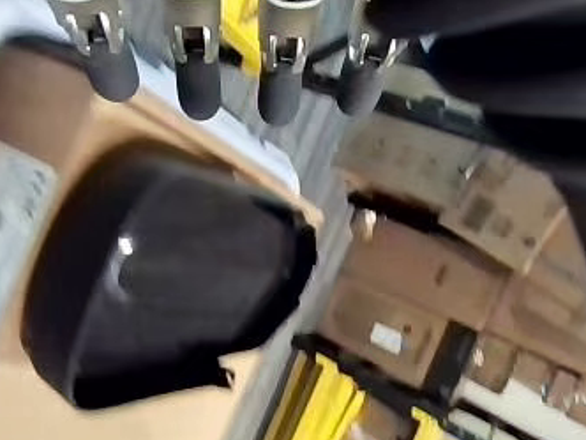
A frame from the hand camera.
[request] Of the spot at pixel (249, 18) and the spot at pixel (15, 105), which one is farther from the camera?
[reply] the spot at pixel (249, 18)
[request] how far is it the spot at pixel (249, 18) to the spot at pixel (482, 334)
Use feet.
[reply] 4.4 ft
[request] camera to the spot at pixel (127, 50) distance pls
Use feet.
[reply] 0.5 ft
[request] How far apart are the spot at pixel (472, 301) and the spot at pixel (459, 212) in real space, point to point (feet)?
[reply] 1.6 ft
